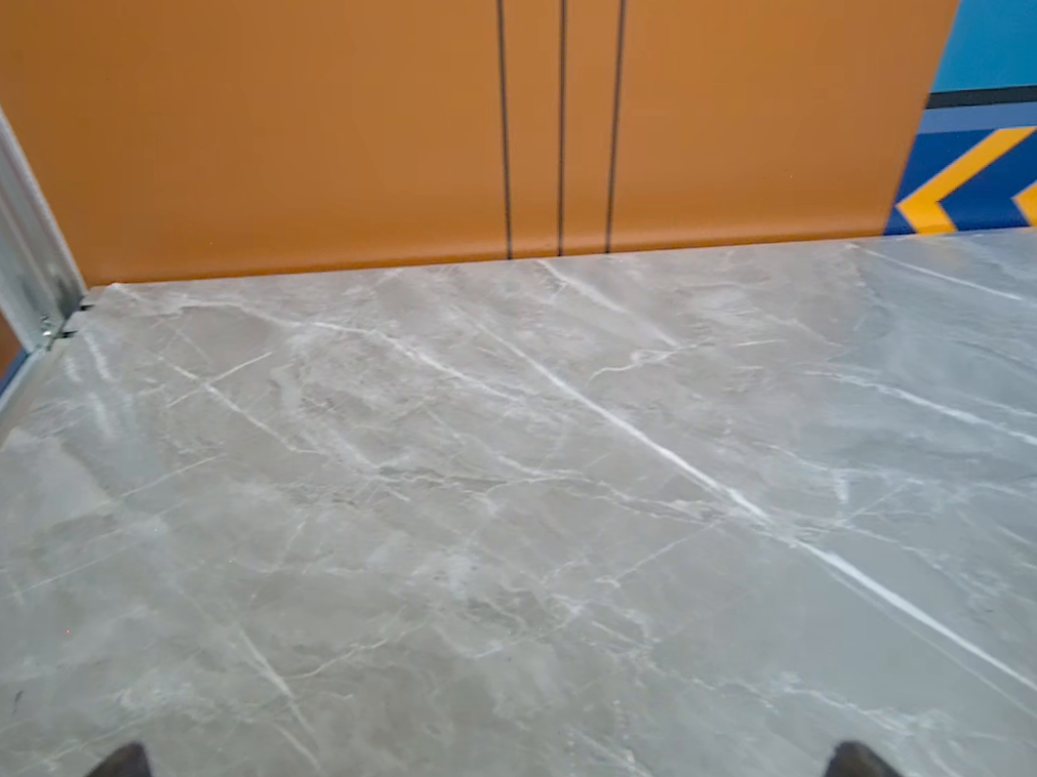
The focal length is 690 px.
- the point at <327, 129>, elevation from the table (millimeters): 90
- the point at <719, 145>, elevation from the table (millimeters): 63
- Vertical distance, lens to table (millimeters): 256
